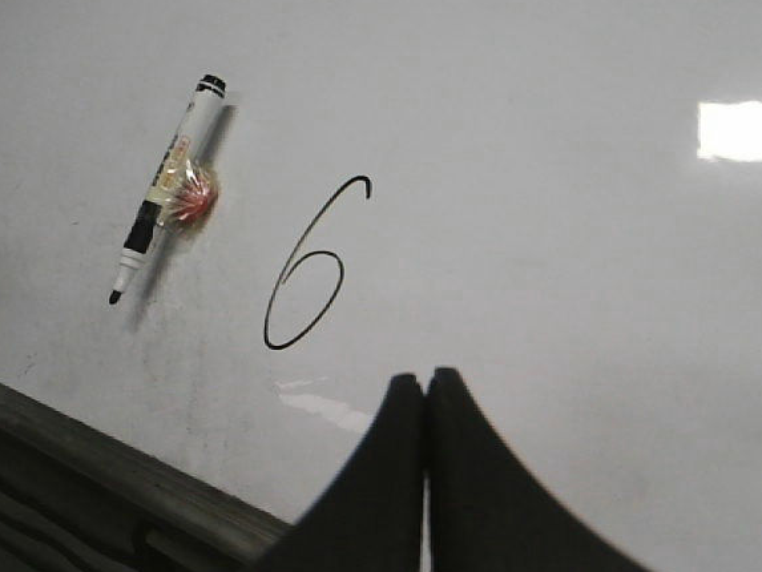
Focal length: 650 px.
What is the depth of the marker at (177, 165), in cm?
36.5
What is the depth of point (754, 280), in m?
0.228
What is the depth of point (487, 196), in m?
0.290
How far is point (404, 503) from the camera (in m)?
0.075
